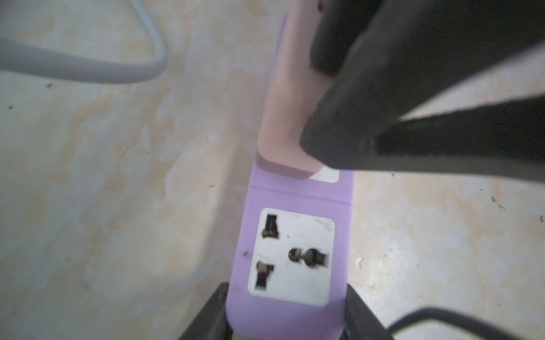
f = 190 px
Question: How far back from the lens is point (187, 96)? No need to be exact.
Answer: 120 mm

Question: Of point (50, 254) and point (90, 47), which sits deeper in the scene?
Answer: point (90, 47)

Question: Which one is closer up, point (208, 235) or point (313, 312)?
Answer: point (313, 312)

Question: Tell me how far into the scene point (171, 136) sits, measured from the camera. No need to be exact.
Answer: 113 mm

